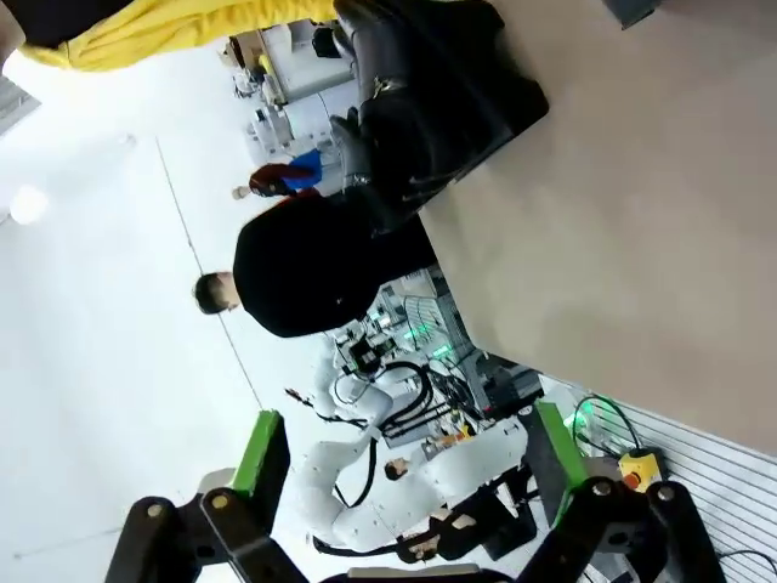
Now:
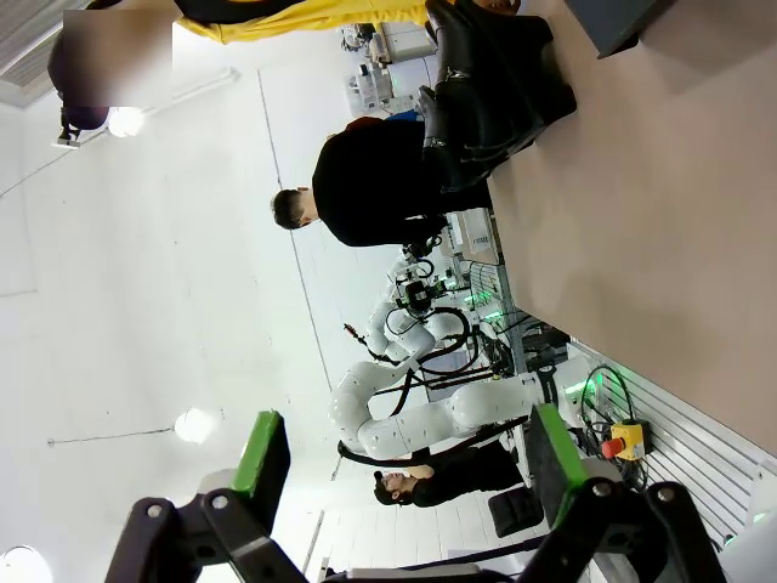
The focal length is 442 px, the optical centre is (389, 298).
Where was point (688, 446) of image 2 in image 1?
[716, 467]
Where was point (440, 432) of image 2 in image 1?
[426, 510]
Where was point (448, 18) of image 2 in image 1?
[366, 16]
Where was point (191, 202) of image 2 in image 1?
[105, 281]
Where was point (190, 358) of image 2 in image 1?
[133, 445]
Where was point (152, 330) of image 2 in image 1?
[90, 422]
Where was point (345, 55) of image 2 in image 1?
[239, 103]
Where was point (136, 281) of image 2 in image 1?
[64, 372]
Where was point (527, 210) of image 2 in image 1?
[480, 241]
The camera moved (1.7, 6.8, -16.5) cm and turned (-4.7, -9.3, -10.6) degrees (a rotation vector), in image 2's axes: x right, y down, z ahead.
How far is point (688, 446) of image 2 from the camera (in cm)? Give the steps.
Same point in image 1: (716, 467)
Lens distortion: too large to triangulate
Estimated depth: about 63.0 cm
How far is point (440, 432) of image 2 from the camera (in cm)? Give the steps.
Same point in image 1: (426, 510)
Lens distortion: too large to triangulate
Estimated depth: about 112.2 cm
